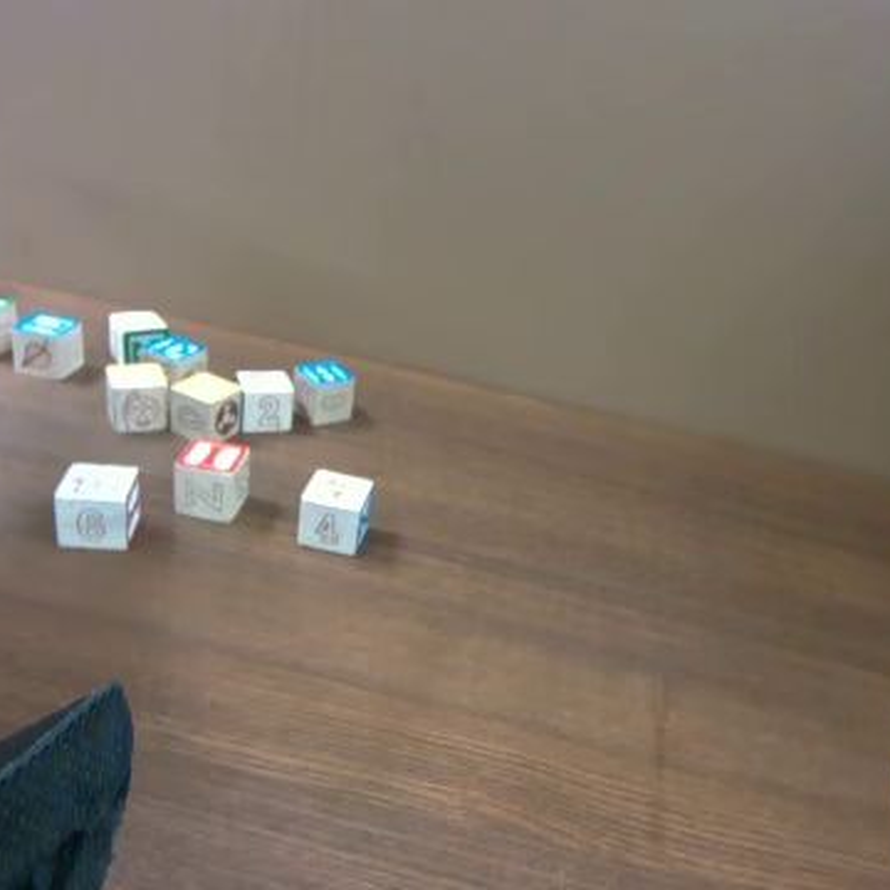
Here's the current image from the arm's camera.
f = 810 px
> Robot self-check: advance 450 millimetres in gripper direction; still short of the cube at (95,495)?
nope
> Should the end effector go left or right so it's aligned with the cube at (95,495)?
left
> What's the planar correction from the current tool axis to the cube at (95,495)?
194 millimetres to the left / 101 millimetres down
